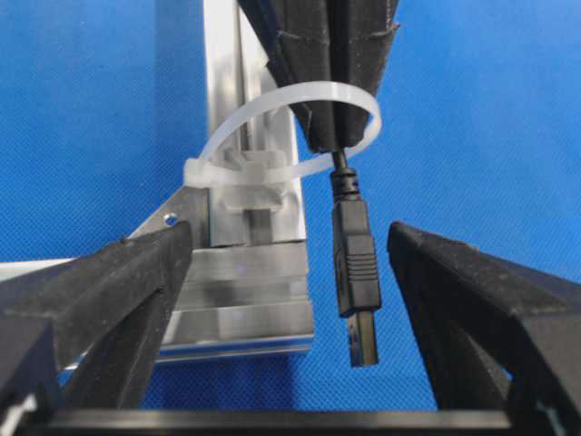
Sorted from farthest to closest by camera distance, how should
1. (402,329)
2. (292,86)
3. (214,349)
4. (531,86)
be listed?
1. (531,86)
2. (402,329)
3. (214,349)
4. (292,86)

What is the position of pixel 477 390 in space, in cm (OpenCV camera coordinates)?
(3.6, 3.3, 10.7)

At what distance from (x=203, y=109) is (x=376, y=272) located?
4.78 inches

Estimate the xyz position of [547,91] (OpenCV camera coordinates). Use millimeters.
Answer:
(111, -51, 238)

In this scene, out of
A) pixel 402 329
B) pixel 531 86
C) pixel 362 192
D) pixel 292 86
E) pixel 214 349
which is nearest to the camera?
pixel 292 86

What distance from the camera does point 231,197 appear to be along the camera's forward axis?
0.178 m

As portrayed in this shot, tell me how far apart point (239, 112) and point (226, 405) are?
0.094m

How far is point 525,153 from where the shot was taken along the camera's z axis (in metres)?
0.225

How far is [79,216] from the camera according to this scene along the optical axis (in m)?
0.206

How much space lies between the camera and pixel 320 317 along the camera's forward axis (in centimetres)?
19.5

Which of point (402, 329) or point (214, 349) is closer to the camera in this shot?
point (214, 349)

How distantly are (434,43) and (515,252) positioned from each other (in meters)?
0.096

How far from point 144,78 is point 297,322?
0.123 m

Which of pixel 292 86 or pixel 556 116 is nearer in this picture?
pixel 292 86

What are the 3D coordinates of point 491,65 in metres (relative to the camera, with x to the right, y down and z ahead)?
(0.089, -0.062, 0.242)

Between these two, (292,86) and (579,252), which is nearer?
(292,86)

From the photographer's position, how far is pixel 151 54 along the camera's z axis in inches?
9.31

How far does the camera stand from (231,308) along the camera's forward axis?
167 mm

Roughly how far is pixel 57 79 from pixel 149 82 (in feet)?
0.119

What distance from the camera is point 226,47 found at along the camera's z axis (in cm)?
20.7

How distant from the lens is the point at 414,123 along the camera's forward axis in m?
0.229

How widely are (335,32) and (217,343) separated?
3.53 inches

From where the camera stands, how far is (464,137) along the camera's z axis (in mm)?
227
